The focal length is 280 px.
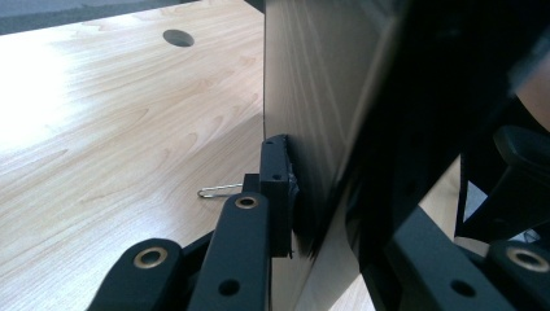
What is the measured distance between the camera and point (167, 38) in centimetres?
44.7

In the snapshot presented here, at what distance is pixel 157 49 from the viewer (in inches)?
16.50

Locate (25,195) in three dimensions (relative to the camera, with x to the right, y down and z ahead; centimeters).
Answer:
(-21.2, 3.4, 23.7)

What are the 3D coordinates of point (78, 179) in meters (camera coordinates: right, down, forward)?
(-0.183, 0.022, 0.261)

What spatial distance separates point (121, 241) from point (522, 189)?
525 millimetres

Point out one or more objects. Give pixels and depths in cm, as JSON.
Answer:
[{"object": "small paper clip", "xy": [219, 191], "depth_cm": 30.6}]

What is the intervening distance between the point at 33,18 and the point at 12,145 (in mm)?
1480

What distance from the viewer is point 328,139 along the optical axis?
2.38 inches

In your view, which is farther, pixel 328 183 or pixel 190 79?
pixel 190 79

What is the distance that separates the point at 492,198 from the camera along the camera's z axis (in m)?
0.45

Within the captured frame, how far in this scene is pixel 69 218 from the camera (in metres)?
0.24

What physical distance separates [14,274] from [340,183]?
264mm

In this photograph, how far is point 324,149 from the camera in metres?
0.06

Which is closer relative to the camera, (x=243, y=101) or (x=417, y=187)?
(x=417, y=187)

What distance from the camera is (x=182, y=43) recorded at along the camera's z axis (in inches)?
17.77

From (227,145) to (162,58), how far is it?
17.7cm

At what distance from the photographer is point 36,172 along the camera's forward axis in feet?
0.82

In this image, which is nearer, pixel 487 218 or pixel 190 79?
pixel 190 79
